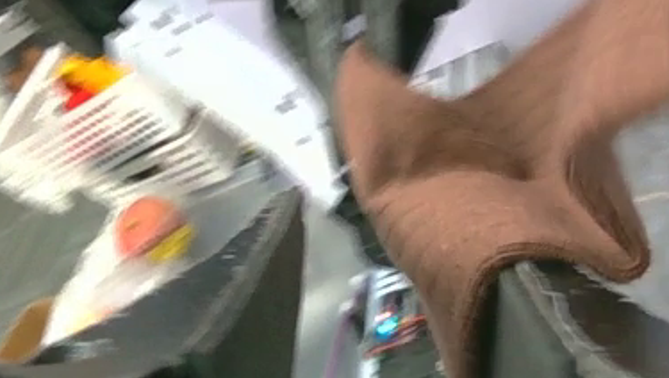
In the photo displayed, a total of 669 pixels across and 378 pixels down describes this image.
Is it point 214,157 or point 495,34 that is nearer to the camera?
point 495,34

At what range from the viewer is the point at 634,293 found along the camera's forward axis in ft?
1.713

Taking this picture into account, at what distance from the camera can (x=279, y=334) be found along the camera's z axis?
114 mm

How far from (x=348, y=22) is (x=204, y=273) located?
96 millimetres

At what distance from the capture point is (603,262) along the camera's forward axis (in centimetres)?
11.4

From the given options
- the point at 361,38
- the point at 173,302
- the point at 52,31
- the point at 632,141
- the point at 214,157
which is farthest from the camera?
the point at 214,157

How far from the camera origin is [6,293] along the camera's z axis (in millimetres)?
3044

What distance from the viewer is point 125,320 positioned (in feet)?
0.296

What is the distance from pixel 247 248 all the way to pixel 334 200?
0.424 meters

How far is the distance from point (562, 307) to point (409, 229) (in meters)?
0.056

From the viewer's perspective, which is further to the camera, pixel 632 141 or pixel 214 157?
pixel 214 157

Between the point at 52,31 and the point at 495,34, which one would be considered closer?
the point at 52,31

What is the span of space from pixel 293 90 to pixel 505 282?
1.482 feet

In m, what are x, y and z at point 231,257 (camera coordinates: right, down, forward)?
(-0.014, 0.009, 0.110)

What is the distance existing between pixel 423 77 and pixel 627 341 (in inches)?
31.63

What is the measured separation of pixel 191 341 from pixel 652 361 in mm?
44

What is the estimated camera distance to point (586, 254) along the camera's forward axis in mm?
112

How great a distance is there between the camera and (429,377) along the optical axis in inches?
22.75

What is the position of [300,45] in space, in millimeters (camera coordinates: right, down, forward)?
(-9, -42, 222)

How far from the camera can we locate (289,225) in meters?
0.125

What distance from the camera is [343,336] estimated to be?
665 millimetres

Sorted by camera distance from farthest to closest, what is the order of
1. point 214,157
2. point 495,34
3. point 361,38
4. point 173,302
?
point 214,157 → point 495,34 → point 361,38 → point 173,302

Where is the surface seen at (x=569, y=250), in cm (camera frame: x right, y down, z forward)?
(3.4, 0.9, 11.1)
